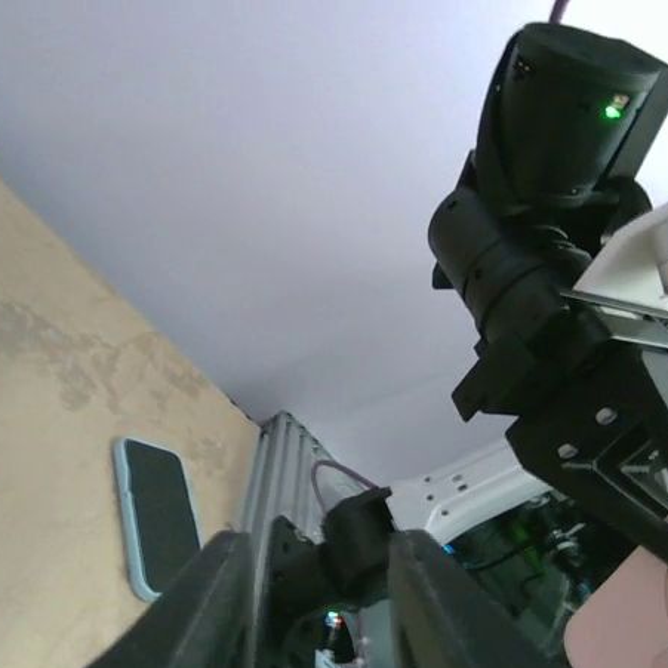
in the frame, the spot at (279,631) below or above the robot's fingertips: below
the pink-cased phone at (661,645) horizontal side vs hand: right
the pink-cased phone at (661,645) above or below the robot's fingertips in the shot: below
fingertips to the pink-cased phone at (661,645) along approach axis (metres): 0.06
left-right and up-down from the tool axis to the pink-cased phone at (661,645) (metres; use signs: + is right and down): 0.12, 0.10
